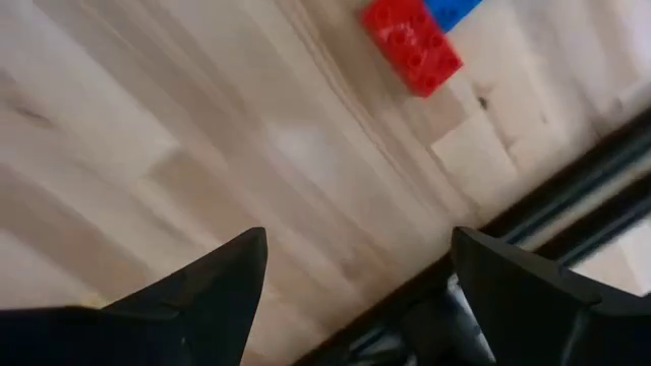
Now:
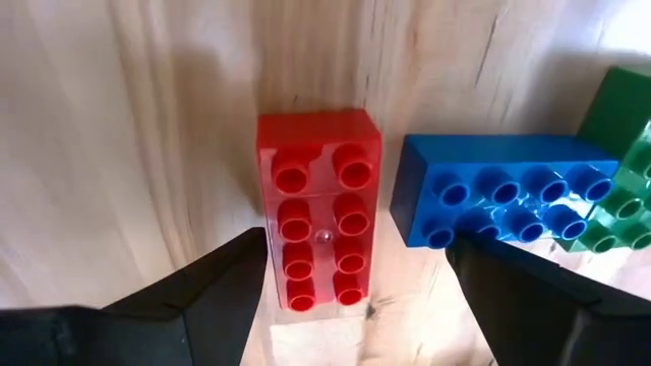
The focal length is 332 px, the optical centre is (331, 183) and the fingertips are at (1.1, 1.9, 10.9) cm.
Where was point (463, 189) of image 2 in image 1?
out of view
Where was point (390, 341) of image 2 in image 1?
[516, 121]
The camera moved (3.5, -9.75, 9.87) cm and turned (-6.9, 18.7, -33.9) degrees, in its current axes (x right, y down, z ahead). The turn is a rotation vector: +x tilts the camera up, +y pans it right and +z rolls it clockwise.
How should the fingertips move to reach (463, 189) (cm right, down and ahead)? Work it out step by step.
Match in image 1: out of view, so can't triangulate
Depth ≈ 9.3 cm
Right of the camera = (x - centre x) * depth / focal length = (463 - 331) * 9.3 / 332 = 3.7 cm
Down from the camera = (y - centre y) * depth / focal length = (189 - 183) * 9.3 / 332 = 0.2 cm
Offset = (right, down, depth) - fingertips = (3.7, 0.2, 9.3) - (1.1, 1.9, 10.9) = (2.6, -1.7, -1.6) cm
If I closed now, would that point be between the fingertips? no
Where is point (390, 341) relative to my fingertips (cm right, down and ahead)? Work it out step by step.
Match in image 1: (516, 121)
Lens distortion: small
With the camera's turn undone = (516, 121) rotated by (6.9, -18.7, 33.9) degrees = (412, 164)
Shift in y = 164 - 341 = -177 px
Pixels from centre = 164 - 183 = -19 px
Depth = (focal length * move down - pixels from centre * move ahead) / shift = (332 * (-9.75) - (-19) * 9.87) / (-177) = (-3237 - (-187.53)) / (-177) = -3049.47 / (-177) = 17.2 cm
Right of the camera = (x - centre x) * depth / focal length = (390 - 331) * 17.2 / 332 = 3.1 cm
Down from the camera = (y - centre y) * depth / focal length = (341 - 183) * 17.2 / 332 = 8.2 cm
Offset = (right, down, depth) - fingertips = (3.1, 8.2, 17.2) - (1.1, 1.9, 10.9) = (2.0, 6.3, 6.3) cm
If I closed now, would that point be between the fingertips? no
